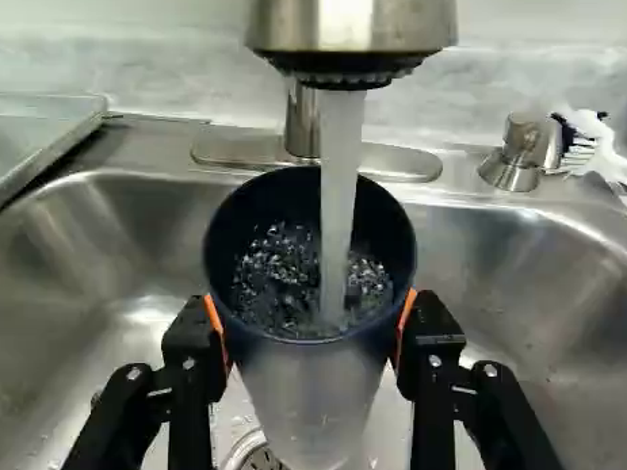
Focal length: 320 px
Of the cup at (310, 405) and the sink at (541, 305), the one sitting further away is the sink.
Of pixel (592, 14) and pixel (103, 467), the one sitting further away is pixel (592, 14).
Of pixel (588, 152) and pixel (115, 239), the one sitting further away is pixel (115, 239).
